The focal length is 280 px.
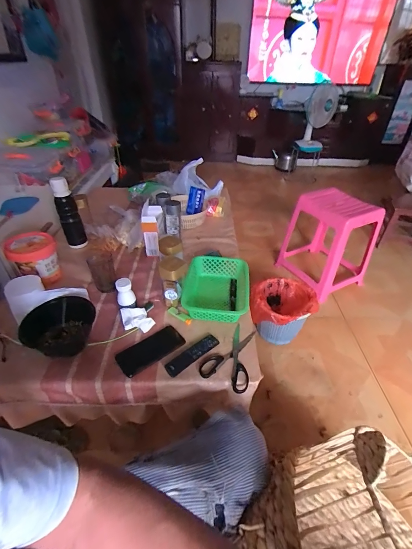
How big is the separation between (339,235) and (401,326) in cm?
52.0

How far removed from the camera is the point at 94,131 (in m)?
1.708

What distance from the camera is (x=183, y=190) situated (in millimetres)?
1345

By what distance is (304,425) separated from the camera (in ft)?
3.427

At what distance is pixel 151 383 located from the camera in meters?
0.623

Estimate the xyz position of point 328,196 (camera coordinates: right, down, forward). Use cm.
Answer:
(62.2, -39.7, 140.9)

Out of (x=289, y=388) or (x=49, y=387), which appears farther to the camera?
(x=289, y=388)

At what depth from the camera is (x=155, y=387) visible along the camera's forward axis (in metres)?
0.625

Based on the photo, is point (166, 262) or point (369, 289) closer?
point (166, 262)

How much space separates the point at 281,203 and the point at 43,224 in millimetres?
1725

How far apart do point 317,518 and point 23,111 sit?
197.8 cm

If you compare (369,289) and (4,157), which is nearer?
(4,157)

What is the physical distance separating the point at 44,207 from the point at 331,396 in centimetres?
135.9

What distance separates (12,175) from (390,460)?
1.654m

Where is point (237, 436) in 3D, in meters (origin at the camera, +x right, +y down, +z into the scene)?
(0.056, 0.287, 0.491)

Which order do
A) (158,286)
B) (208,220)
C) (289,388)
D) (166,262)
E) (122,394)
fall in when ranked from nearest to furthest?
(122,394), (166,262), (158,286), (289,388), (208,220)

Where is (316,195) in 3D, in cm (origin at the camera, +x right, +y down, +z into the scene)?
(57.2, -40.8, 143.3)

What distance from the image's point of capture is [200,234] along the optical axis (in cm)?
114.0

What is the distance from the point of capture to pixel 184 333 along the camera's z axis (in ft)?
2.415

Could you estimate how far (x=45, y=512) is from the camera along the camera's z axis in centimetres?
23.3

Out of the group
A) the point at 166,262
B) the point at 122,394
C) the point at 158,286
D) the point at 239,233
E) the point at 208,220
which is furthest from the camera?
the point at 239,233

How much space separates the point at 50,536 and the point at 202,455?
258 millimetres

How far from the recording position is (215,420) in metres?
0.526
